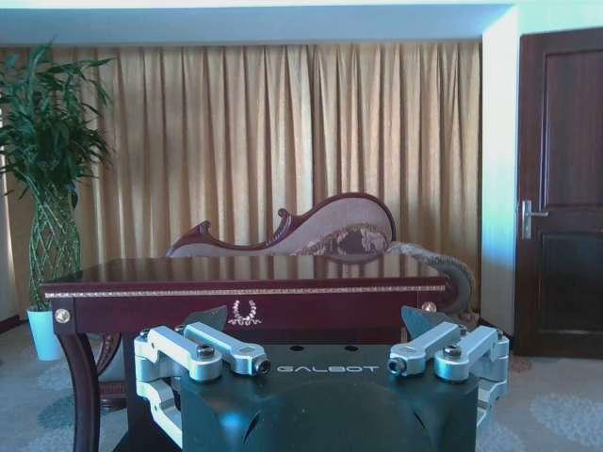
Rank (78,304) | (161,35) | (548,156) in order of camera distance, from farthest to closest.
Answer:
(161,35) → (548,156) → (78,304)

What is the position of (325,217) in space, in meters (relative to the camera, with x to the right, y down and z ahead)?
(0.194, -0.075, 2.638)

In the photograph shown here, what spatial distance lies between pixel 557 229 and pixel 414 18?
1682 mm

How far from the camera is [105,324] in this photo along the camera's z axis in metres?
1.08

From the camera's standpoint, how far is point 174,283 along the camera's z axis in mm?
1067

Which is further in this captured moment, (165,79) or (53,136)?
(165,79)

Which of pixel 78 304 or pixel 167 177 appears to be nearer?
pixel 78 304

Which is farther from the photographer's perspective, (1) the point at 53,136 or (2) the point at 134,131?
(2) the point at 134,131

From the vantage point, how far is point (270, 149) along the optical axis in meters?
3.18

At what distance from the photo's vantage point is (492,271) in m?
2.69

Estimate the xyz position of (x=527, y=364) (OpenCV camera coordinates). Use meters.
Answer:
(1.398, 0.835, 2.239)

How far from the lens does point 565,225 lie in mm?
2251

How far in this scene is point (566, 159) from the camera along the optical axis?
2.23m

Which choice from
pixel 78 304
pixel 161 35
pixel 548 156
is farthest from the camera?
pixel 161 35

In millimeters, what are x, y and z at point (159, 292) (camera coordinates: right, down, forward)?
(-403, 186, 1070)

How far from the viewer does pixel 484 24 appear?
2.63 m

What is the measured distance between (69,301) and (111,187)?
234.5 cm

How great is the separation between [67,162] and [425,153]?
9.097 ft

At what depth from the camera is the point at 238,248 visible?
8.756 ft

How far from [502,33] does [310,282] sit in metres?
2.45

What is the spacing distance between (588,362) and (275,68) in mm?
3058

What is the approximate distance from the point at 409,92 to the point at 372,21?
80.1cm

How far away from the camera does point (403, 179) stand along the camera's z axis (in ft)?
10.63
